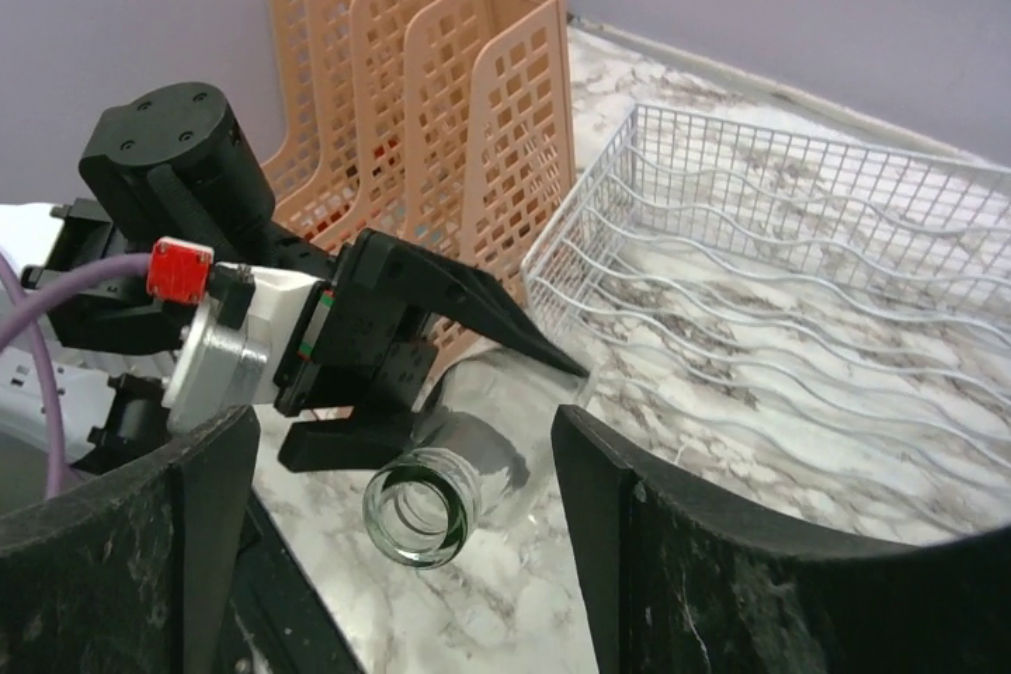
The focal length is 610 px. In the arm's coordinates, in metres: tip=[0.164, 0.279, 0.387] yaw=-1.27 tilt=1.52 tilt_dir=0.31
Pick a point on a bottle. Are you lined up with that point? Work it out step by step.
Bottle: at (497, 379)
Spot straight below the gripper: (546, 666)
Offset right in the image ≈ 0.010 m, after correcting for the viewing angle (in raw pixels, the point is left of the landing spot)
Offset up in the image ≈ 0.081 m
Image right, in the arm's axes = (cos(yaw), sin(yaw)) = (cos(-1.27), sin(-1.27)) = (0.296, -0.955)
Image up, in the arm's axes = (-sin(yaw), cos(yaw)) = (0.955, 0.296)
Move = offset right × image right + offset up × image up = 0.010 × (0.296, -0.955) + 0.081 × (0.955, 0.296) = (0.080, 0.014) m
Goal = tip + move = (0.164, 0.279) + (0.080, 0.014) = (0.244, 0.293) m
Length of the move = √(0.080² + 0.014²) = 0.081 m
Lined up (within 0.02 m)? 0.081 ≥ 0.02, so no
